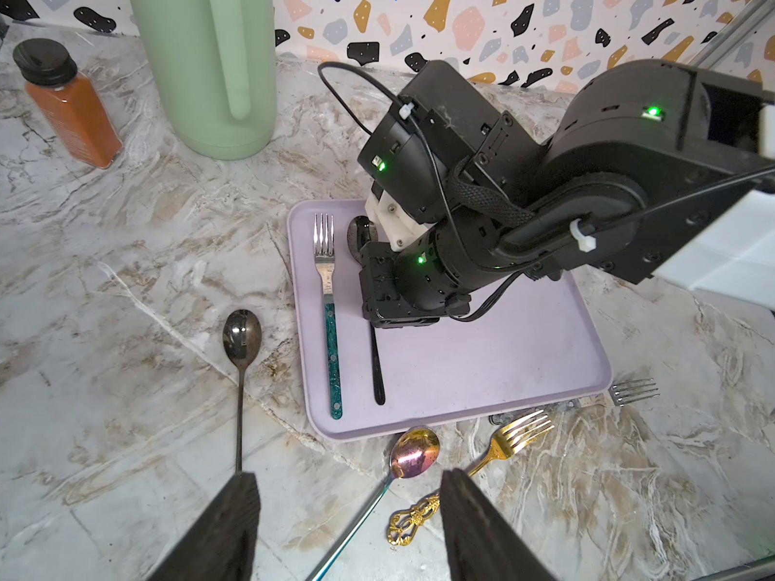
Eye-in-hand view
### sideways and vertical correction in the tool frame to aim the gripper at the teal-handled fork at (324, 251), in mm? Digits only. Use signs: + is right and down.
[-34, 38]

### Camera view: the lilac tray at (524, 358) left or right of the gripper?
right

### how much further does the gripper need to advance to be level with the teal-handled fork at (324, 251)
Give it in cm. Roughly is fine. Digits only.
30

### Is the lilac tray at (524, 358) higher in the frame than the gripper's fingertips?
yes

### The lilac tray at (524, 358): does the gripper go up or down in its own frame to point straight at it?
down

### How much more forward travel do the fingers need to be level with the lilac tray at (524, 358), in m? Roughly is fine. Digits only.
0.26

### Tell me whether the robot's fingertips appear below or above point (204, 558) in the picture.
above

